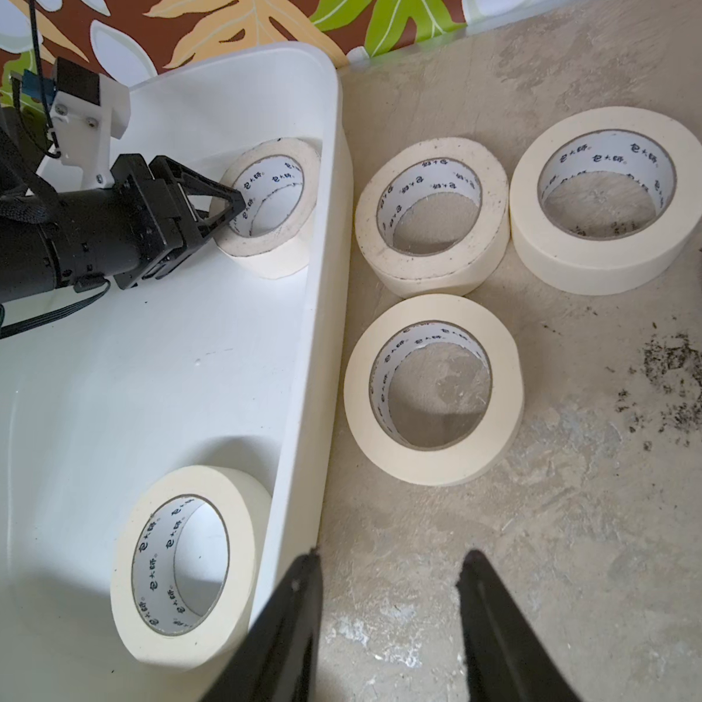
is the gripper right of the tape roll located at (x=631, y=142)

no

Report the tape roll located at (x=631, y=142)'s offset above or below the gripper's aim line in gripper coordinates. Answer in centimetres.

up by 8.6

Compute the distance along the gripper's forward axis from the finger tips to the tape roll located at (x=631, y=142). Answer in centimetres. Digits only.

23.8

